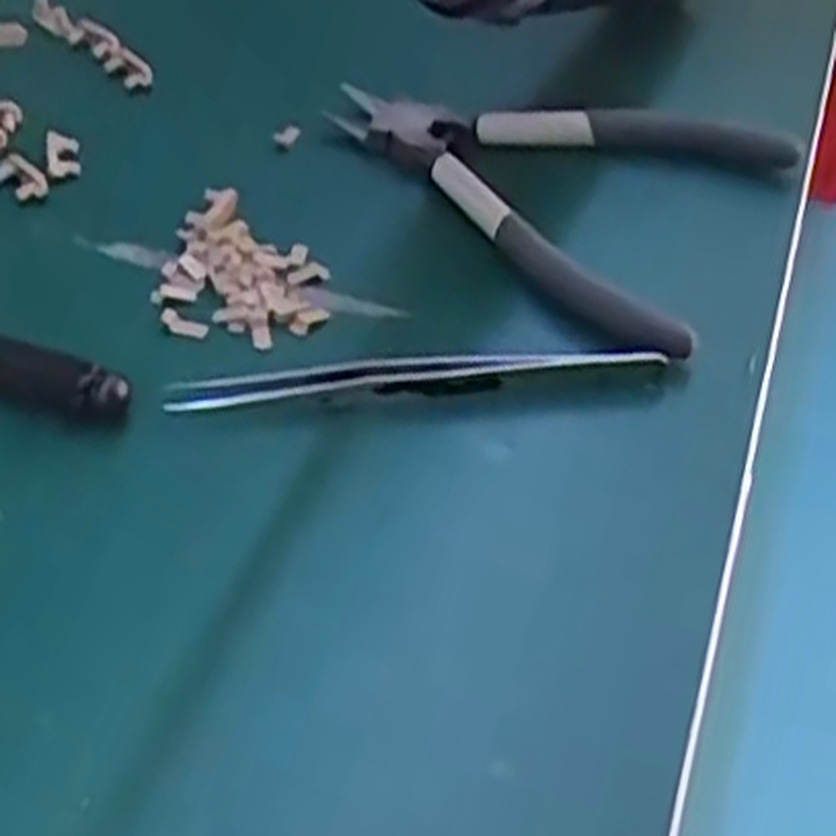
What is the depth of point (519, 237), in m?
0.38
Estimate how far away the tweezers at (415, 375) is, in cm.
32.4
